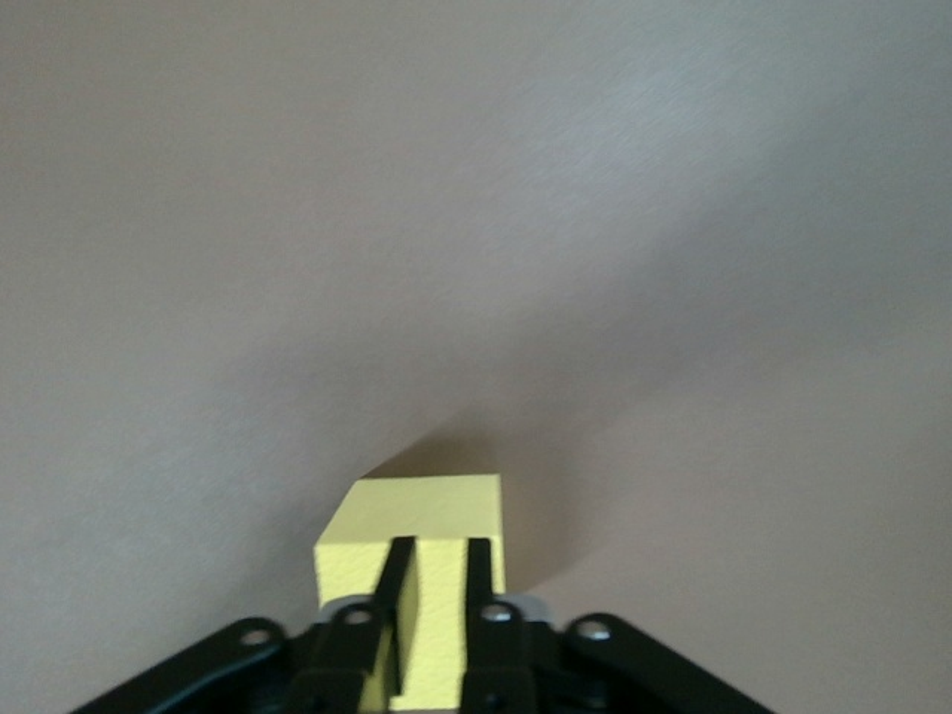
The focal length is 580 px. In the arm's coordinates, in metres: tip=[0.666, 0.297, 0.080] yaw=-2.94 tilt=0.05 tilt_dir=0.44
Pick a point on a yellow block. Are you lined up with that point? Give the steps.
Yellow block: at (438, 509)
Where the gripper would land: (450, 526)
Error right in the picture ~ -0.006 m
Error up in the picture ~ -0.001 m
Picture right, in the arm's axes = (cos(yaw), sin(yaw)) = (cos(-2.94), sin(-2.94)) = (-0.980, -0.200)
Picture up, in the arm's axes = (-sin(yaw), cos(yaw)) = (0.200, -0.980)
Move = error right * picture right + error up * picture up = -0.006 * (-0.980, -0.200) + (-0.001) * (0.200, -0.980) = (0.006, 0.002) m
Target = tip + move = (0.666, 0.297) + (0.006, 0.002) = (0.672, 0.299) m
Distance to move = sqrt(0.006**2 + 0.002**2) = 0.006 m
Lined up (within 0.02 m)? 0.006 < 0.02, so yes
